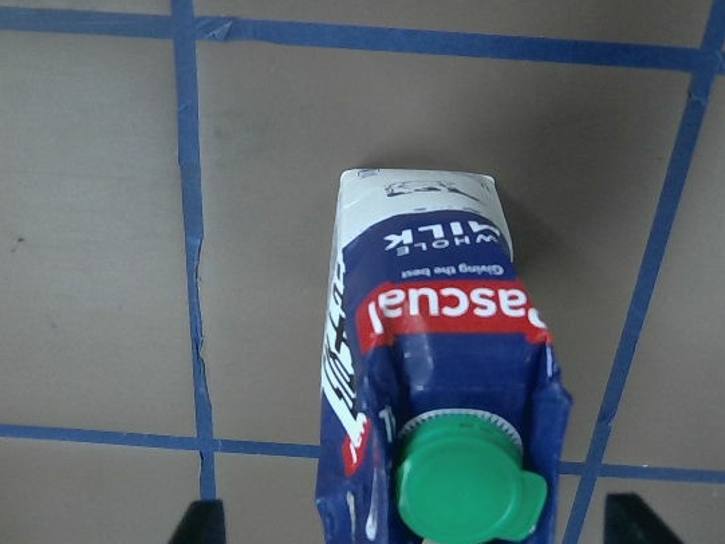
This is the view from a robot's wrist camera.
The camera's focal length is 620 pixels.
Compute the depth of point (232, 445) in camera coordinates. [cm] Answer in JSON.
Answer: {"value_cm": 38.3}
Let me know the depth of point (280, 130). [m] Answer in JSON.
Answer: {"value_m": 0.301}
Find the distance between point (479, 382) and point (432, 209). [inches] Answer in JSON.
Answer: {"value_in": 2.9}
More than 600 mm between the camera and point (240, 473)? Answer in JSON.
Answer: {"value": false}
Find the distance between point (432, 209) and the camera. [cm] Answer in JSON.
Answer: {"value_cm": 20.5}
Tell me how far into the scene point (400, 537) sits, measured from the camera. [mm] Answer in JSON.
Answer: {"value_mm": 151}
